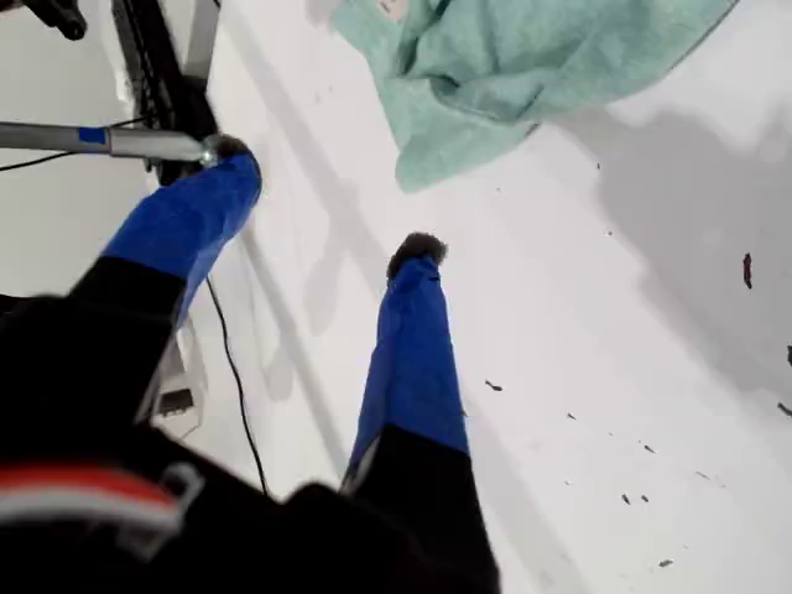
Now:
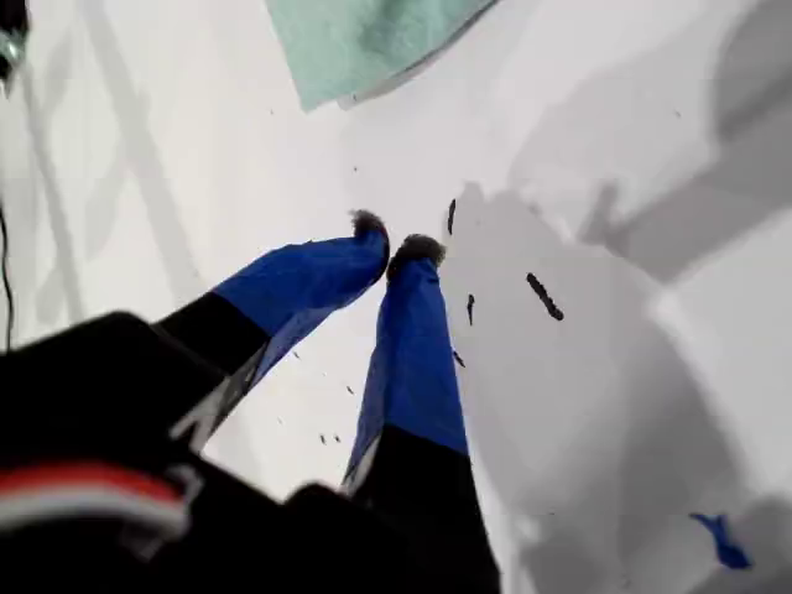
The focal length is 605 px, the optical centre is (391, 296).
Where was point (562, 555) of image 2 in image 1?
out of view
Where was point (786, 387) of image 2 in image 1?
out of view
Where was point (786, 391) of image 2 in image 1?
out of view
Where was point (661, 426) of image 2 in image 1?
out of view
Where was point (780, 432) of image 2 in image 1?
out of view
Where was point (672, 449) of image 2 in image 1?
out of view
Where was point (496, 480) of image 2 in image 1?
out of view
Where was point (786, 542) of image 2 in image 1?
out of view
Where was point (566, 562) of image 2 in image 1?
out of view
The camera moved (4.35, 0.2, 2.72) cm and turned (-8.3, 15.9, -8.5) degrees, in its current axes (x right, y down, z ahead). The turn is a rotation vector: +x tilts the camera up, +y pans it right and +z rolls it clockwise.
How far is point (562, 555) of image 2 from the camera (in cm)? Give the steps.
Match in image 1: out of view, so can't triangulate
Depth ≈ 16.2 cm
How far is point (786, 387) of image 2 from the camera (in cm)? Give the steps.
Match in image 1: out of view, so can't triangulate
Depth ≈ 12.2 cm
